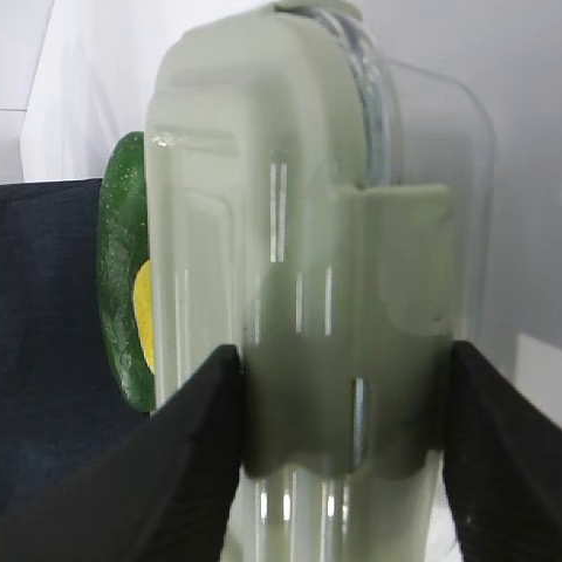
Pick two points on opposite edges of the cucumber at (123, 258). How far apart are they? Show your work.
Physical size: about 15.5 cm
Endpoints: (119, 141), (128, 402)
Size in the image = sqrt((128 - 119)^2 + (402 - 141)^2) = 261 px
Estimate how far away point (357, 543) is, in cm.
10.1
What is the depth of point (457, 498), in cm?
10.2
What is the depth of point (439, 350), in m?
0.100
